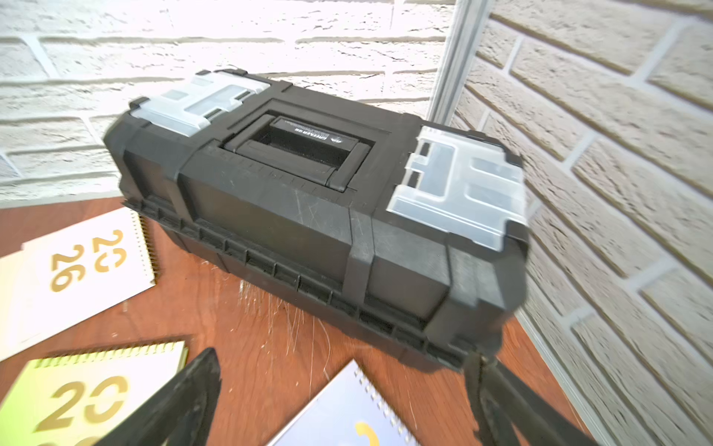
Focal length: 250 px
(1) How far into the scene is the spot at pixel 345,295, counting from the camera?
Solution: Roughly 21.4 centimeters.
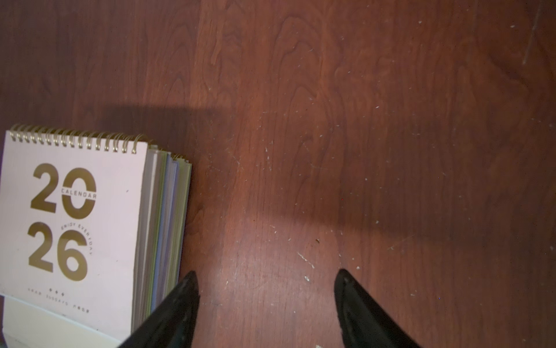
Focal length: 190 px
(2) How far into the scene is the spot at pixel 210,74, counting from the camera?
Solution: Roughly 22.2 centimeters.
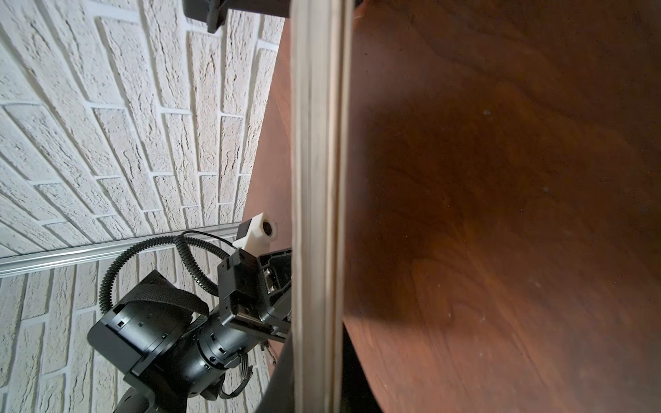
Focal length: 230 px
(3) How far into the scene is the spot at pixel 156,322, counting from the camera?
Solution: Roughly 22.3 centimeters.
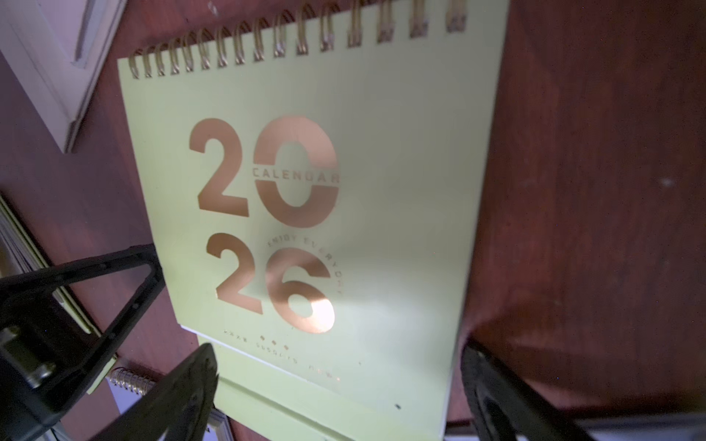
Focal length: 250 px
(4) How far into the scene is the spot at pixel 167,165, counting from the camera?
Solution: Roughly 12.3 centimeters.
